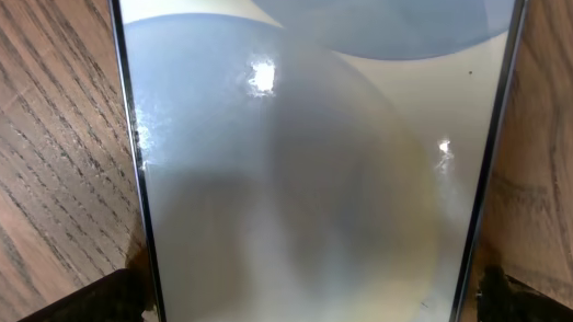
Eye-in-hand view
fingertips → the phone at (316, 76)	0.06 m
